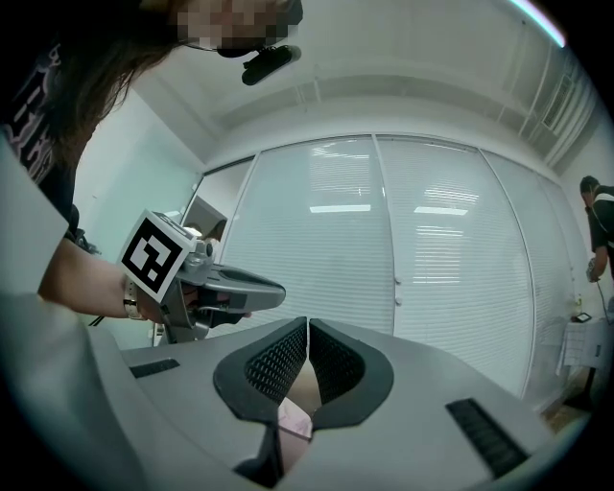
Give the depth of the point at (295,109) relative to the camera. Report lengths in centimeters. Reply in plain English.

The point at (295,109) sits about 155.9cm away.

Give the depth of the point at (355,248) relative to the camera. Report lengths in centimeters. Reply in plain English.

The point at (355,248) sits about 72.8cm away.

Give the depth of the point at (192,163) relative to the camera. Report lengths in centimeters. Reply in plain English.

The point at (192,163) sits about 135.3cm away.

